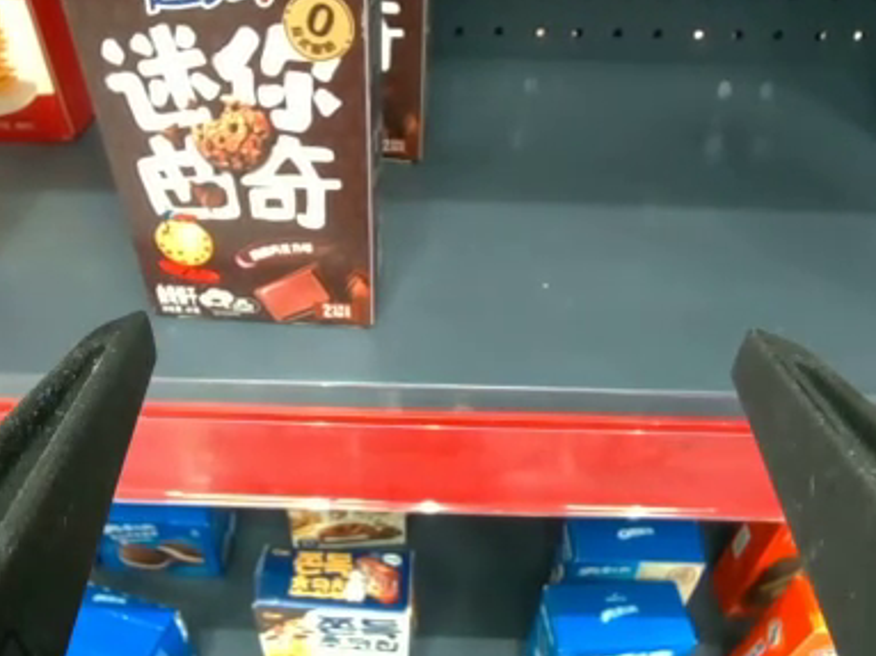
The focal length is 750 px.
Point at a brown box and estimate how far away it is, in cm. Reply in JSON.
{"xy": [229, 62], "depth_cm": 23.0}
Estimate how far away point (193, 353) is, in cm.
29.6
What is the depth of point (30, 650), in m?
0.084
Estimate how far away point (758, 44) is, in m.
0.451
